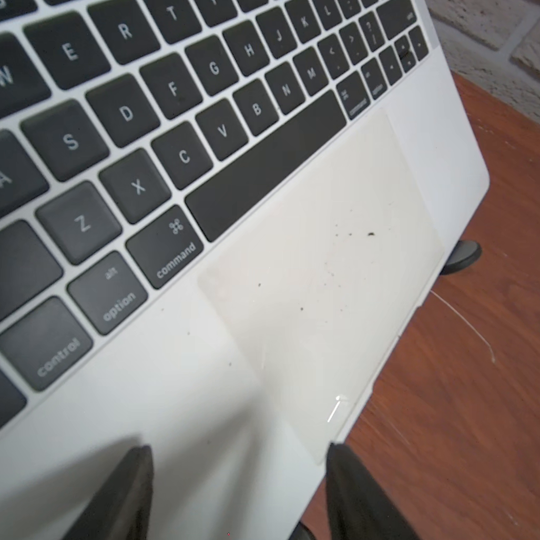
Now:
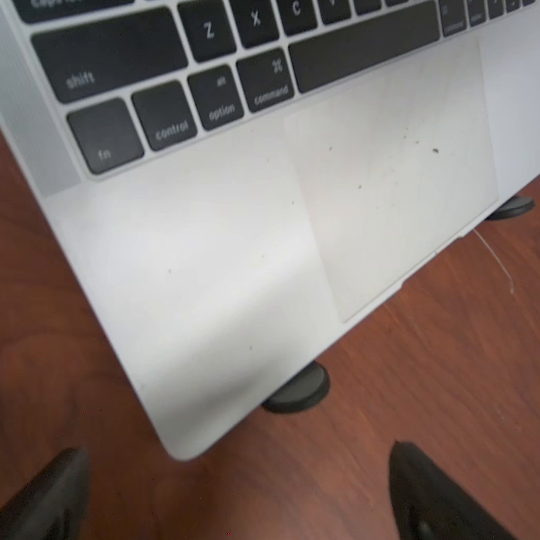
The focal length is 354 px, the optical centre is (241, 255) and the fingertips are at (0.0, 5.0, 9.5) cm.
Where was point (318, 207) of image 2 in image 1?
[261, 352]
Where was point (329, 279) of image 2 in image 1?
[293, 423]
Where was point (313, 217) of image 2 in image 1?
[258, 366]
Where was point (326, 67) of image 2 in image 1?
[233, 202]
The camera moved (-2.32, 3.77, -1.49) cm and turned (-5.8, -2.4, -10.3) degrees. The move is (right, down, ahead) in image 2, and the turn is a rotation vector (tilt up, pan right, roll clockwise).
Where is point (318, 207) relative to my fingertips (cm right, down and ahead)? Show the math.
In image 1: (261, 352)
Lens distortion: small, but non-square pixels can throw off triangulation
Depth ~ 13.9 cm
Right of the camera ~ 3.0 cm
Down from the camera ~ -1.7 cm
From the fingertips = (right, down, depth) - fingertips = (3.0, -1.7, 13.9) - (0.0, 5.0, 9.5) = (3.0, -6.7, 4.4) cm
Between the fingers? no
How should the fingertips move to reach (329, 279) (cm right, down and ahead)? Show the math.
In image 1: (293, 423)
Lens distortion: small, but non-square pixels can throw off triangulation
Depth ~ 14.2 cm
Right of the camera = (x - centre x) * depth / focal length = (329 - 241) * 14.2 / 354 = 3.5 cm
Down from the camera = (y - centre y) * depth / focal length = (279 - 255) * 14.2 / 354 = 1.0 cm
From the fingertips = (right, down, depth) - fingertips = (3.5, 1.0, 14.2) - (0.0, 5.0, 9.5) = (3.5, -4.0, 4.7) cm
Between the fingers? no
